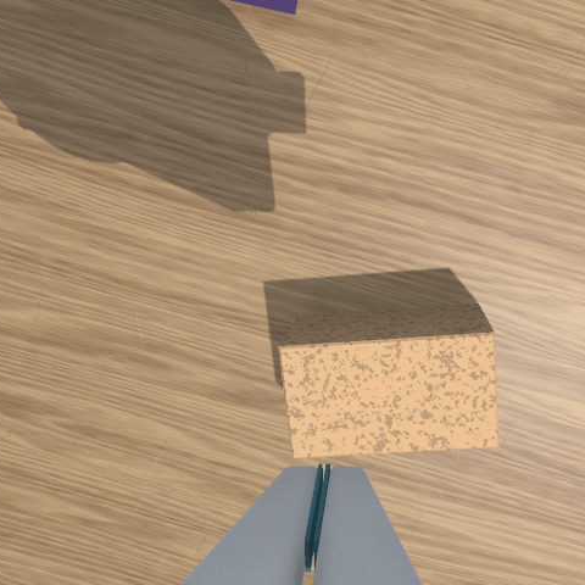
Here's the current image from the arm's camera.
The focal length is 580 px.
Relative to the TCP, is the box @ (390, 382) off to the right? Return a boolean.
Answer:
true
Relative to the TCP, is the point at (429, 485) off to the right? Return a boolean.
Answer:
true
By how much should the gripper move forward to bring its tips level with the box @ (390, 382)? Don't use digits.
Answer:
eight centimetres
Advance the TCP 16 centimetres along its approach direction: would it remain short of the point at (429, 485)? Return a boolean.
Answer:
false
